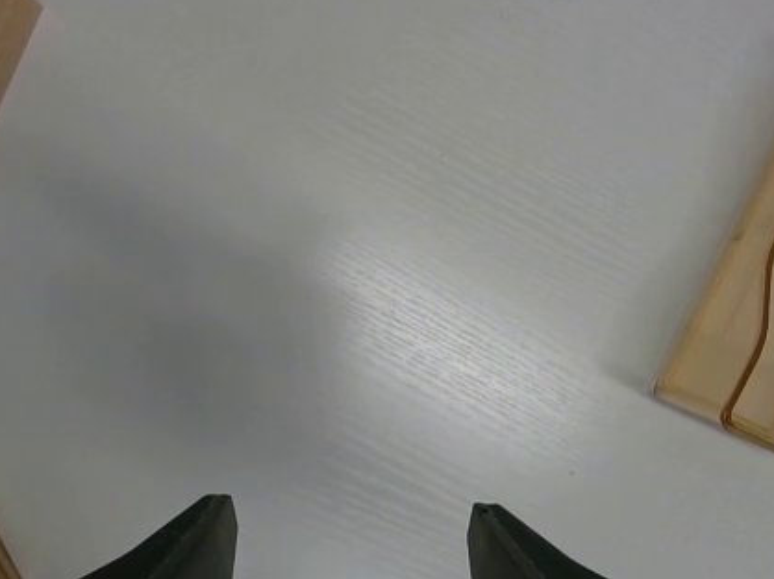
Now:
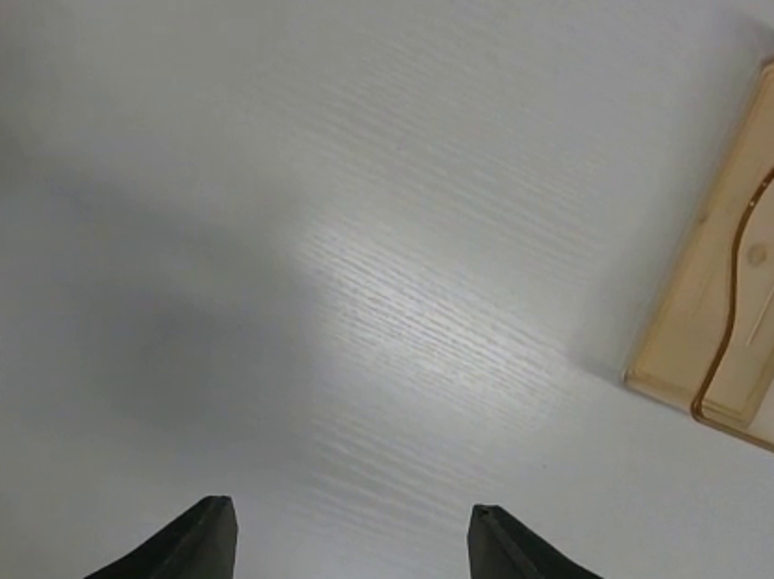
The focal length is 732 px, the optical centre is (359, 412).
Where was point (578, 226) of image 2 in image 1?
[614, 238]
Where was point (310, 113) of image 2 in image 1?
[359, 119]
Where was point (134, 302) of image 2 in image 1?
[181, 293]
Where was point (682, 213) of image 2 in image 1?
[716, 229]
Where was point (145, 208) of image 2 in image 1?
[197, 203]
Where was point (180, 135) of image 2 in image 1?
[234, 136]
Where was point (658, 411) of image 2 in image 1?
[686, 423]
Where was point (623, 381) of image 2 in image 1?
[652, 392]
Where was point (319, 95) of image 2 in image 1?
[368, 102]
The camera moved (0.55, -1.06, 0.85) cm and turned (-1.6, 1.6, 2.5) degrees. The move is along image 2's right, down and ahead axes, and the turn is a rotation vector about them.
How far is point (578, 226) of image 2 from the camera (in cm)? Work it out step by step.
Match in image 1: (614, 238)
Lens distortion: small
Corrected for the turn = (614, 238) rotated by (1.6, -1.6, -2.5) degrees = (585, 207)
Disparity in y = 207 - 226 = -19 px
Pixels from centre = 207 - 412 = -205 px
Depth = (focal length * move down - pixels from centre * move ahead) / disparity = (732 * (-1.06) - (-205) * 0.85) / (-19) = (-775.92 - (-174.25)) / (-19) = -601.67 / (-19) = 31.7 cm
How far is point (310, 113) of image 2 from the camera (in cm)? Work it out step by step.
Match in image 1: (359, 119)
Lens distortion: small
Corrected for the turn = (359, 119) rotated by (1.6, -1.6, -2.5) degrees = (325, 96)
Disparity in y = 96 - 113 = -17 px
Pixels from centre = 96 - 412 = -316 px
Depth = (focal length * move down - pixels from centre * move ahead) / disparity = (732 * (-1.06) - (-316) * 0.85) / (-17) = (-775.92 - (-268.6)) / (-17) = -507.32 / (-17) = 29.8 cm
